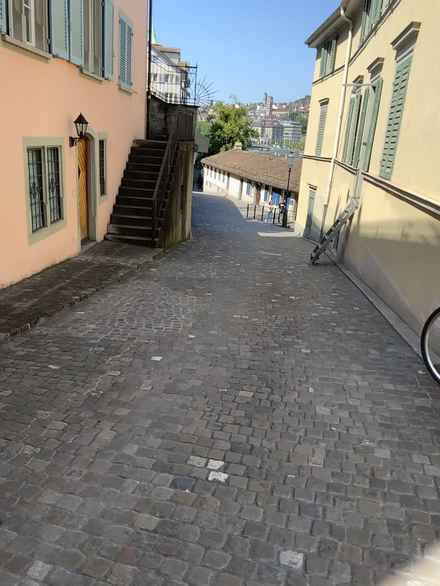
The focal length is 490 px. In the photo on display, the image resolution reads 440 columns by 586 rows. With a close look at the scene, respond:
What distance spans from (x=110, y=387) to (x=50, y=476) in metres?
1.09

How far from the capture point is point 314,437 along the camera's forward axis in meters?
2.89

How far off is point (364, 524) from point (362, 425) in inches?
36.1

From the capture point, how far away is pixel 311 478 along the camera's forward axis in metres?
2.49

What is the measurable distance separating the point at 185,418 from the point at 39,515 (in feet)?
3.59

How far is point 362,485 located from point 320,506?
0.29 metres

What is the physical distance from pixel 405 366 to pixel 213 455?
2089 millimetres

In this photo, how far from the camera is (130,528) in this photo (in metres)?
2.08

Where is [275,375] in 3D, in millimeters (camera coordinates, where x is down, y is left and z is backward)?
(649, -417, -3779)

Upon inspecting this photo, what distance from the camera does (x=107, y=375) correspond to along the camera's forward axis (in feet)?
12.0

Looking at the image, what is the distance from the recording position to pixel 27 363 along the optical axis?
3.80 meters

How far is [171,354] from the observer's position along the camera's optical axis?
4117mm

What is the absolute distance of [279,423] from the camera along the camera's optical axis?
3.04m

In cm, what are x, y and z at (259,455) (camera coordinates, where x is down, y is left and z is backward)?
(90, -21, -268)

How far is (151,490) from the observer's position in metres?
2.34

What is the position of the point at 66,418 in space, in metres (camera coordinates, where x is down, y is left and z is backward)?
(0.78, 0.94, -2.97)

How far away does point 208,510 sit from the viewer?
2.21 meters
